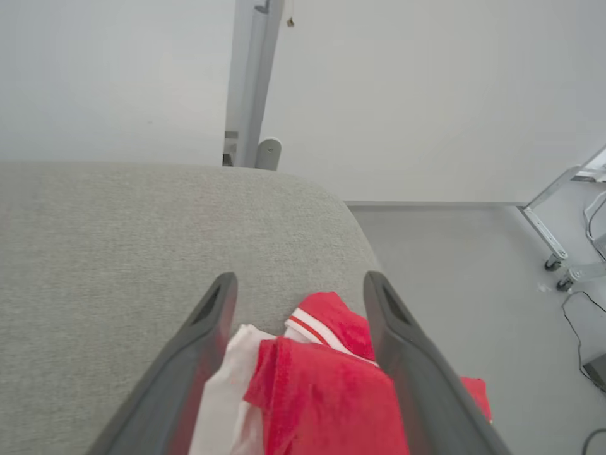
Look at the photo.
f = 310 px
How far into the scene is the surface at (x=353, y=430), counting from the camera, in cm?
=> From where the picture was taken, the surface at (x=353, y=430) is about 17.6 cm away.
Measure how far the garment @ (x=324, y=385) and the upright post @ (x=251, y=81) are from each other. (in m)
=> As the crow flies, the garment @ (x=324, y=385) to the upright post @ (x=251, y=81) is 0.459 m.
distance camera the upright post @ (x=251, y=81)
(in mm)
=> From where the picture was taken, the upright post @ (x=251, y=81) is about 492 mm away.
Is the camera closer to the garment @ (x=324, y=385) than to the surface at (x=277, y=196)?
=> Yes
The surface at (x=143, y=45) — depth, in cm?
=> In camera coordinates, the surface at (x=143, y=45) has a depth of 34.9 cm.
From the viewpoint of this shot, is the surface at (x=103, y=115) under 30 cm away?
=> No
